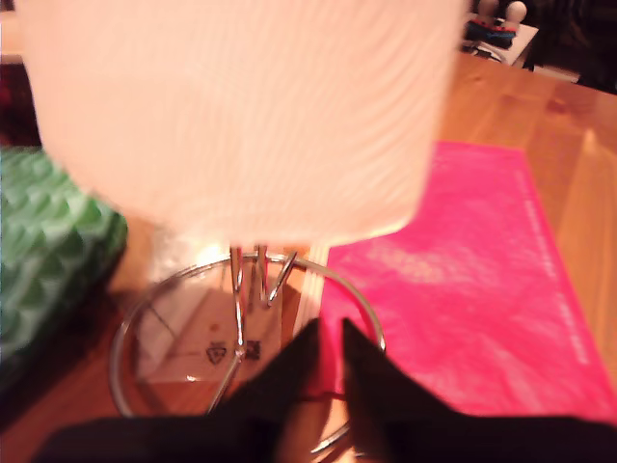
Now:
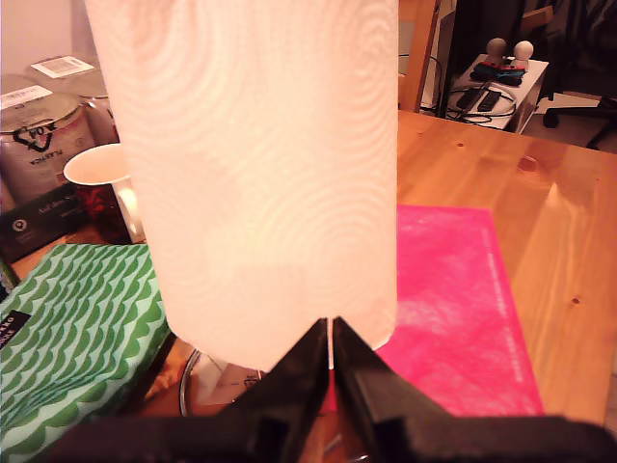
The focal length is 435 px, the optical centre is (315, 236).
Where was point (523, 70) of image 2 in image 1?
[513, 33]
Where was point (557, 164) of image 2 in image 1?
[590, 110]
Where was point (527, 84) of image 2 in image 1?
[517, 48]
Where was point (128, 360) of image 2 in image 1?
[25, 312]
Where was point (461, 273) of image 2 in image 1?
[493, 222]
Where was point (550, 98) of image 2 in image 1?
[532, 71]
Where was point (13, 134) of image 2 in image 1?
out of view
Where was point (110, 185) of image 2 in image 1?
[22, 63]
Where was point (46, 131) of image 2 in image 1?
out of view
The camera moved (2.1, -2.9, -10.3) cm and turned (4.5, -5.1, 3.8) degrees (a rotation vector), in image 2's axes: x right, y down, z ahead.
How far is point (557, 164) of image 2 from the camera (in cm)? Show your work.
In image 1: (590, 110)
Lens distortion: small
Corrected for the turn = (590, 110) rotated by (-4.5, 5.1, -3.8) degrees = (632, 120)
Shift in x = 632 - 557 = 75 px
Pixels from centre = 632 - 315 = 317 px
Depth = (focal length * move right - pixels from centre * move ahead) / shift = (435 * 2.1 - 317 * (-10.3)) / 75 = (913.5 - (-3265.1)) / 75 = 4178.6 / 75 = 55.7 cm
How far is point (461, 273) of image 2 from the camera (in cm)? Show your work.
In image 1: (493, 222)
Lens distortion: small
Corrected for the turn = (493, 222) rotated by (-4.5, 5.1, -3.8) degrees = (540, 243)
Shift in x = 540 - 461 = 79 px
Pixels from centre = 540 - 315 = 225 px
Depth = (focal length * move right - pixels from centre * move ahead) / shift = (435 * 2.1 - 225 * (-10.3)) / 79 = (913.5 - (-2317.5)) / 79 = 3231 / 79 = 40.9 cm
